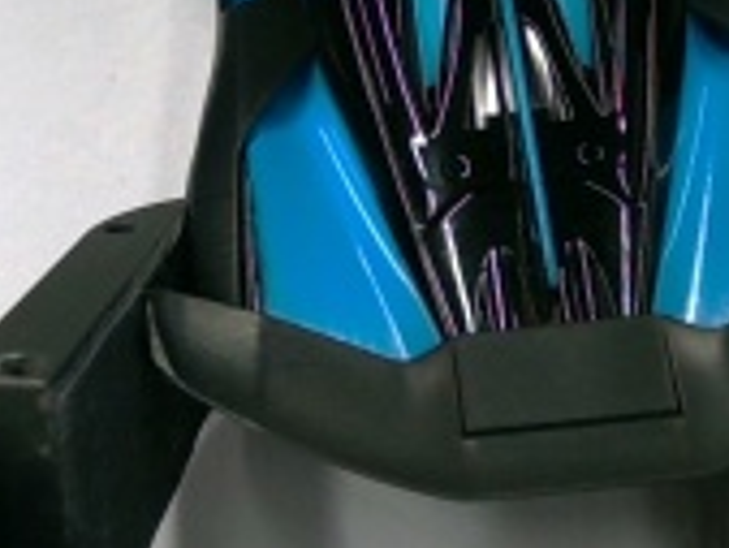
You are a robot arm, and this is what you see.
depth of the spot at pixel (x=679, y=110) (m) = 0.082
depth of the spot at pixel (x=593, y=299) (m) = 0.076
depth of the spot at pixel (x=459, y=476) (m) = 0.065
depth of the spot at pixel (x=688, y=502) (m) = 0.100
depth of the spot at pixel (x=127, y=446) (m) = 0.076
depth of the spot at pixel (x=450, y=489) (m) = 0.065
